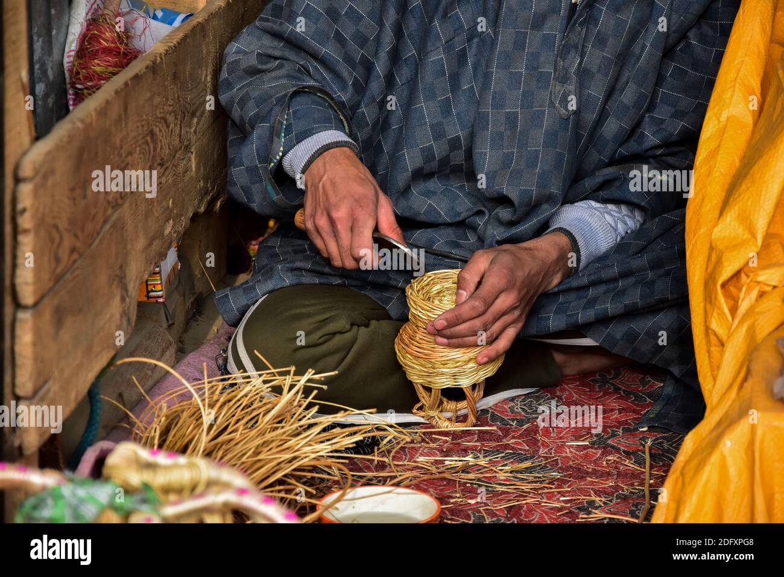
Query: What's the depth of the hand tool with wooden handle in this frame?
Result: 1.39 meters
Query: Please report the distance between the lens and the bundle of straw near (262, 431).
Result: 1.30 meters
Query: Which is farther from the spot the photo was taken from, the blue rope or the olive green trousers?
Result: the olive green trousers
Query: what depth is the golden woven basket near (439, 358) at
Result: 1.39 meters
